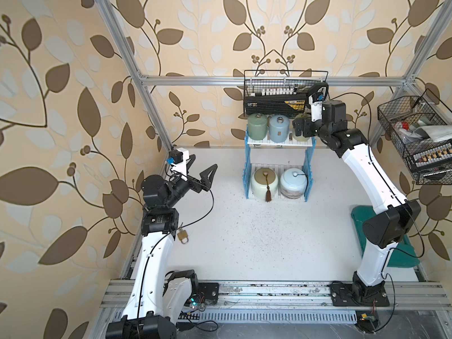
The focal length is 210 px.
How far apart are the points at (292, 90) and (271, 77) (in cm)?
15.0
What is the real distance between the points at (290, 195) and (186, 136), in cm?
69.4
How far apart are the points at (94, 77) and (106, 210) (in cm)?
46.2
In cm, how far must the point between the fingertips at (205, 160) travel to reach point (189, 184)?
10.5
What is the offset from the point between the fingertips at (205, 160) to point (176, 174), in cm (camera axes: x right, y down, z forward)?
-5.4, 4.3, -11.3
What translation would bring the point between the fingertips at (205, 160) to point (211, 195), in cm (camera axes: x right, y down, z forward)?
4.6, 10.1, -12.6
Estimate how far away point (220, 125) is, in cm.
114.3
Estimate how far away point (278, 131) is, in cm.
81.5
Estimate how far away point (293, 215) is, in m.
0.96
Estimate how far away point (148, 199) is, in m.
0.51
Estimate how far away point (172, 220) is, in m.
0.55
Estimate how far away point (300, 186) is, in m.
0.93
